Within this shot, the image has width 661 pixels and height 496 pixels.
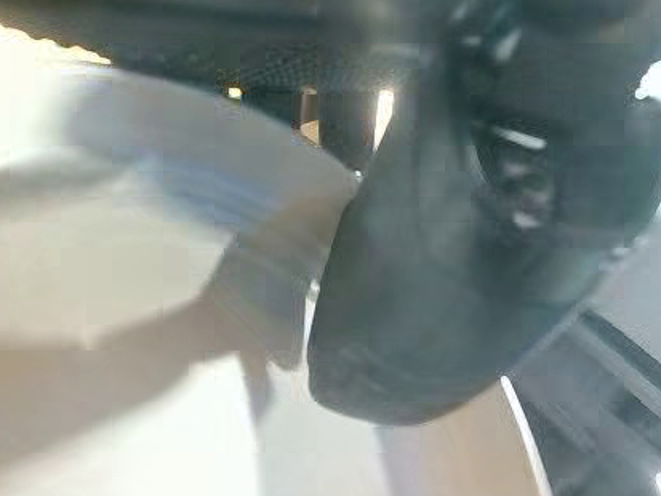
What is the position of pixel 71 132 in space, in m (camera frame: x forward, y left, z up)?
(0.096, 0.051, 0.023)

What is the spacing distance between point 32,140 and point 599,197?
98 mm

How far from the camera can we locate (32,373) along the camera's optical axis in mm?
111

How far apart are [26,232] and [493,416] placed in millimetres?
113

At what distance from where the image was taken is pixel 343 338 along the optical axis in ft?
0.291

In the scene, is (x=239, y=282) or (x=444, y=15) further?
(x=239, y=282)

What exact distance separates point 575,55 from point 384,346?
50mm

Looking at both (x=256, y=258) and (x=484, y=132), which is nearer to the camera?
(x=484, y=132)

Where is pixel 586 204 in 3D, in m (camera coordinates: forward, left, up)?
(0.060, -0.032, 0.006)

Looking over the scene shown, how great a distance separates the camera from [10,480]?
10.3 centimetres

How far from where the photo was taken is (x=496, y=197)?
0.060m

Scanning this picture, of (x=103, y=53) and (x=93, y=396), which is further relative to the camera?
(x=93, y=396)

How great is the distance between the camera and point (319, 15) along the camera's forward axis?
0.244 feet

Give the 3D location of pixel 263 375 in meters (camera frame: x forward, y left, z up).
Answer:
(0.127, 0.017, -0.033)

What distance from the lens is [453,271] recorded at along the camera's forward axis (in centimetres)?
6.1

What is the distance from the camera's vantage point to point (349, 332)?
0.087 m

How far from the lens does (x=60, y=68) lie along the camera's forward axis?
8.8 centimetres

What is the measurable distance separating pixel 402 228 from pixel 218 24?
0.044m

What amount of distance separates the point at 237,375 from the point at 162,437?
0.87 inches

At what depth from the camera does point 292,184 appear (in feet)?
0.347

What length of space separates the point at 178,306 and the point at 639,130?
0.104 m
